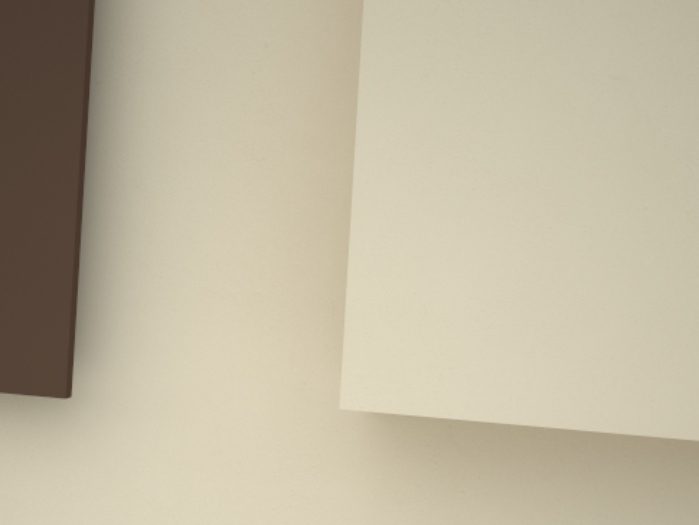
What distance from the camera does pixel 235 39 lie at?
9.99 ft

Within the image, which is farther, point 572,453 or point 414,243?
point 572,453

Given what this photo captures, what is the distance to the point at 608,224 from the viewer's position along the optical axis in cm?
263

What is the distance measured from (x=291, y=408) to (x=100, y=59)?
38.2 inches

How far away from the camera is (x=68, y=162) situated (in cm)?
298

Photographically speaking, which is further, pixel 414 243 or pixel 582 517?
pixel 582 517

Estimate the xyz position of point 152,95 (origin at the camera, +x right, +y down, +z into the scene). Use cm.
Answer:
(-48, -41, 308)

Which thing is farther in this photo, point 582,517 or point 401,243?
point 582,517

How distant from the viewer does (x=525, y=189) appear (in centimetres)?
266

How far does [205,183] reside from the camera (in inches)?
120

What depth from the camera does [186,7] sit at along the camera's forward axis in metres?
3.06

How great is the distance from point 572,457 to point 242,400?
775 mm

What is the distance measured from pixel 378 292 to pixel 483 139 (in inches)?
15.3

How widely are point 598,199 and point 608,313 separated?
23 cm

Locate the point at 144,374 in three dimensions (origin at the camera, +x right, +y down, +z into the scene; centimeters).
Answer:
(-50, 27, 308)

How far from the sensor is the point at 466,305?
268 cm

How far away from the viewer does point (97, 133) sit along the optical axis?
3.10 metres

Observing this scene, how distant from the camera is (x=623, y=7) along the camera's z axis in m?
2.62

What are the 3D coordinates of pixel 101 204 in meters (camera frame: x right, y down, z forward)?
(-0.61, -0.14, 3.10)

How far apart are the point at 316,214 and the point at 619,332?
0.78m

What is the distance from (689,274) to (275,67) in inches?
42.2
